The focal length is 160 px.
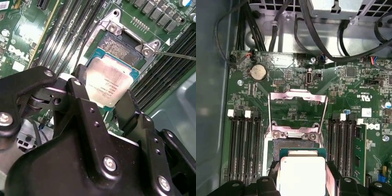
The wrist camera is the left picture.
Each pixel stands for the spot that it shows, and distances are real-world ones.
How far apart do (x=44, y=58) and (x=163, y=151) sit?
0.160m

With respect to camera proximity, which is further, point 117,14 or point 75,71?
point 117,14

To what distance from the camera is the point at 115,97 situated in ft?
0.529

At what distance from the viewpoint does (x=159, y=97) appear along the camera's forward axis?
22.0 cm

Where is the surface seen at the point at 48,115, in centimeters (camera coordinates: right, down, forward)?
(-7.5, 2.7, 24.5)

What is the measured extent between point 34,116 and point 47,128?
4.1 centimetres

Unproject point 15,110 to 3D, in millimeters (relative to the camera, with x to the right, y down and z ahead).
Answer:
(-36, 5, 69)

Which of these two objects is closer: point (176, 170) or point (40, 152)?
point (40, 152)

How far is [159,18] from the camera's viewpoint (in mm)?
167

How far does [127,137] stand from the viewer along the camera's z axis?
12.2 centimetres

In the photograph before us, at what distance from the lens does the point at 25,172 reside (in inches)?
2.06

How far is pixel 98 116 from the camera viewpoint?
87 mm

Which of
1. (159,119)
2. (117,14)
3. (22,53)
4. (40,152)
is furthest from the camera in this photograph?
(159,119)

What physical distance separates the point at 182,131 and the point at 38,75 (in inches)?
6.31

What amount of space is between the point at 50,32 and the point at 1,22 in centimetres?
5.8

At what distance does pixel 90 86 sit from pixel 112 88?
0.020 metres

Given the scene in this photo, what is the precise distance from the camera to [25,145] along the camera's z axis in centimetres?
28.3

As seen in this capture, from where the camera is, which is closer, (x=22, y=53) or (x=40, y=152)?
(x=40, y=152)

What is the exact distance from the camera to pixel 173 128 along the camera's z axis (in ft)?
0.625

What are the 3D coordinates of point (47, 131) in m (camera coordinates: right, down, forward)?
(-0.090, 0.059, 0.284)

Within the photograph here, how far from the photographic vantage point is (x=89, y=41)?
0.595 ft

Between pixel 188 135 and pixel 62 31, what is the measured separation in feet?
0.570

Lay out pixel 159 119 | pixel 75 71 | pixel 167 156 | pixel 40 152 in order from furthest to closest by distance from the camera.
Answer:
pixel 159 119 > pixel 75 71 > pixel 167 156 > pixel 40 152
